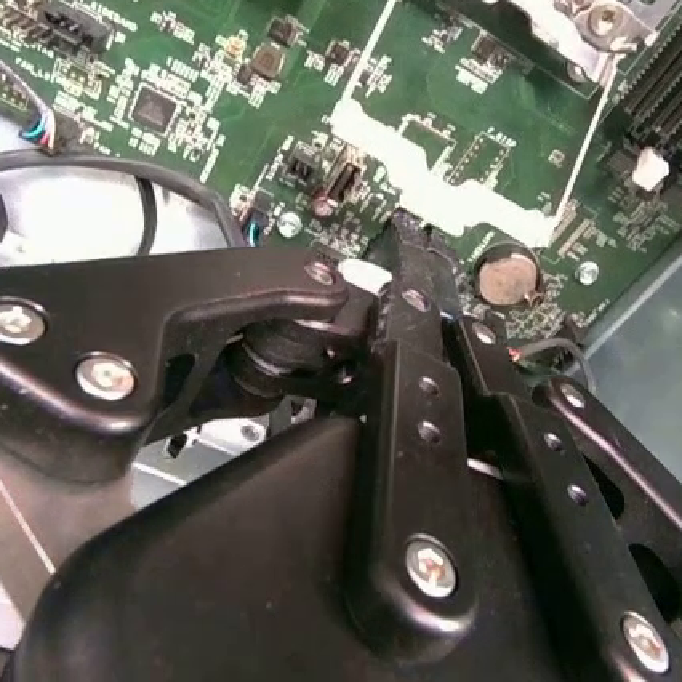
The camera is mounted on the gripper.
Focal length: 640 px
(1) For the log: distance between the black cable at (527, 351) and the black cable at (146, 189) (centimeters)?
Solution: 13.6 cm
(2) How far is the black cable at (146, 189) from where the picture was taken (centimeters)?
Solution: 20.5 cm
